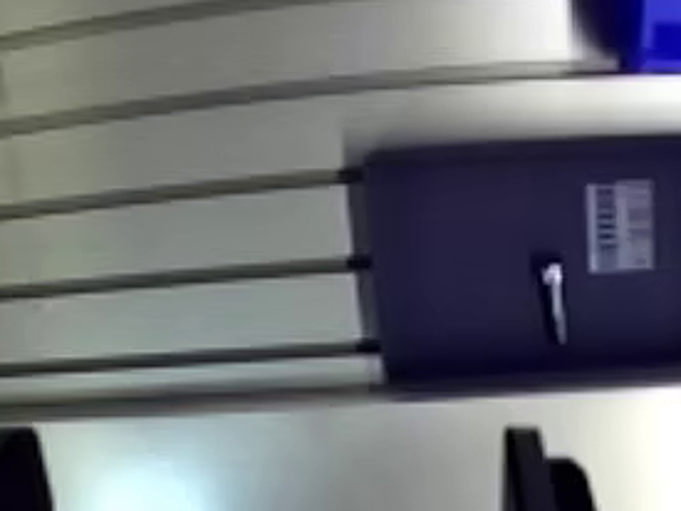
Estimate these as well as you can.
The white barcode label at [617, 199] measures 3.6 centimeters across.
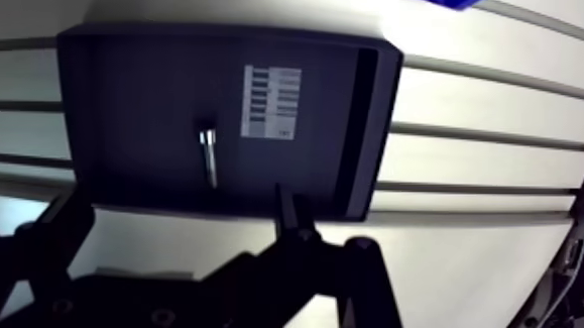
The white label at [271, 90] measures 3.6 centimeters across.
